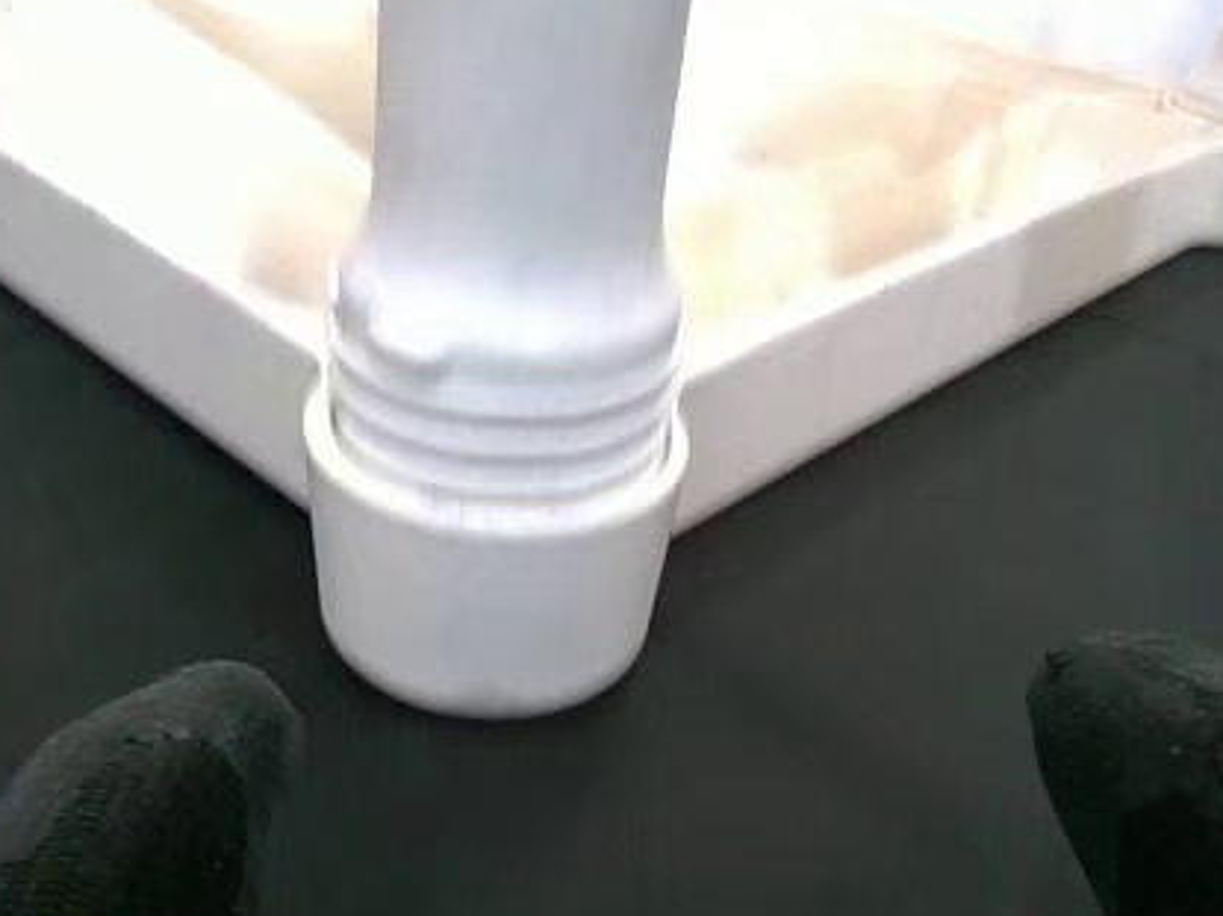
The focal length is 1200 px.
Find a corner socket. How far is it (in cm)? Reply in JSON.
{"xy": [502, 564], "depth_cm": 15.1}
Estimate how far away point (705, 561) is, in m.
0.212
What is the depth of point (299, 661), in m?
0.181
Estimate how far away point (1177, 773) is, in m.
0.079
